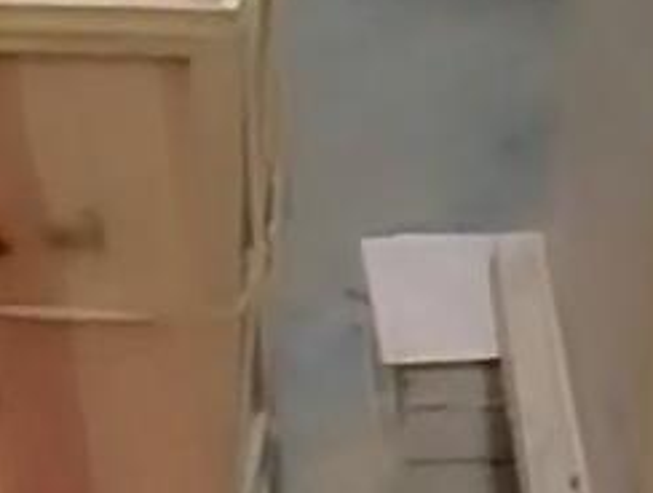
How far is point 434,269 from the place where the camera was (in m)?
1.15

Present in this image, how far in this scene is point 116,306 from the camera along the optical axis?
86.7 cm

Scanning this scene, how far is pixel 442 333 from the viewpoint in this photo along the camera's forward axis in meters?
1.09

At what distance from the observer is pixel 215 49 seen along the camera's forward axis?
784 mm

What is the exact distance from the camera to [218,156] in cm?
82.1

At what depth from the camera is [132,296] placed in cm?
85.5

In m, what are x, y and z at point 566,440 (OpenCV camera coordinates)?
(0.117, 0.095, 0.741)

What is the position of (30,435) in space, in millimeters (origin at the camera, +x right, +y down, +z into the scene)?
(-176, 112, 935)

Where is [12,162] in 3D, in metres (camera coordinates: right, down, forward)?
(-0.168, -0.046, 0.825)

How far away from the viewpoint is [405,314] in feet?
3.69

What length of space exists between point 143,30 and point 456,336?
40.5 cm

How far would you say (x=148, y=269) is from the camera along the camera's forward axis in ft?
2.79

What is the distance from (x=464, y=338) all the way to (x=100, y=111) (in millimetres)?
378

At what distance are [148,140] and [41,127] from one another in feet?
0.18

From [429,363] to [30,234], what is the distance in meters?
0.34

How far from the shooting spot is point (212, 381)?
893 millimetres
